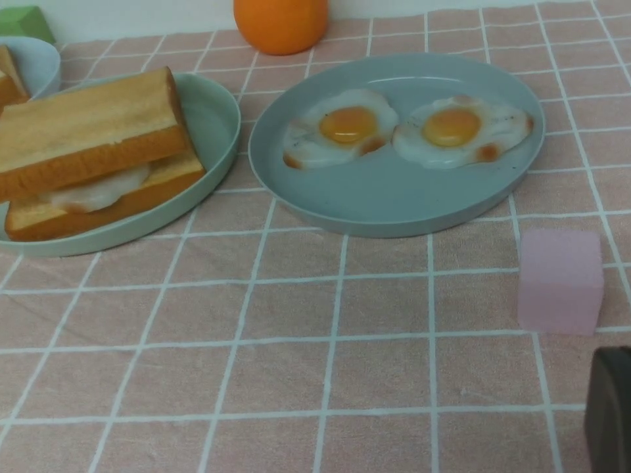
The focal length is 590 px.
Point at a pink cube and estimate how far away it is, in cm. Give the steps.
Position in the image: (560, 279)
Endpoints: (559, 333), (562, 228)
Size in the image = √((562 - 559)² + (333 - 228)²) = 105 px
Actual size ≈ 4.7 cm
Depth = focal length × actual size / size in the image = 590 × 4.7 / 105 = 26.4 cm
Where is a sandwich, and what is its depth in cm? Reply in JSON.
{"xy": [80, 141], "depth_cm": 34.6}
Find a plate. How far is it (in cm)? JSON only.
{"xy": [215, 125], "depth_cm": 42.2}
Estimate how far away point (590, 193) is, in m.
0.341
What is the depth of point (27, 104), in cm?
40.1
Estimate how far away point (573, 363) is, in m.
0.262
